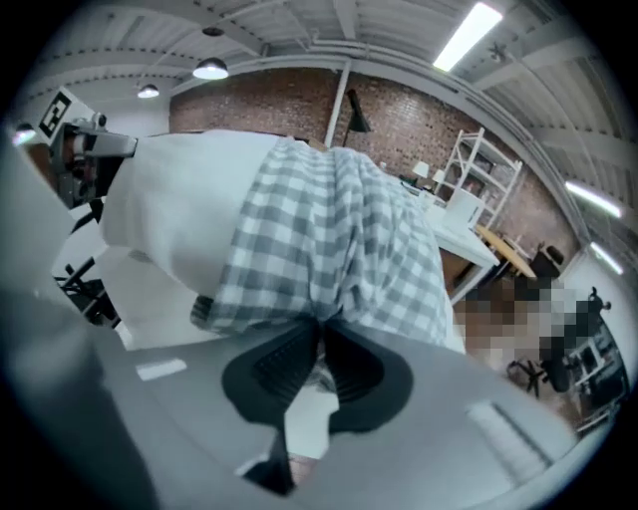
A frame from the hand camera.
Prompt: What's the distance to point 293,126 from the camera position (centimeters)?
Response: 242.2 cm or so.

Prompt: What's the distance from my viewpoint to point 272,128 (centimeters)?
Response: It's roughly 254.1 cm from the lens.

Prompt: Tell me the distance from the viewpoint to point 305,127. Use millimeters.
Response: Around 2386 mm.

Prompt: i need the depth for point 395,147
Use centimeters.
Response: Roughly 215.3 cm.

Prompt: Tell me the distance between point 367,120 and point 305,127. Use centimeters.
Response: It's about 113.9 cm.

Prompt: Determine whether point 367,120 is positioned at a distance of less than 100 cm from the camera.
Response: No

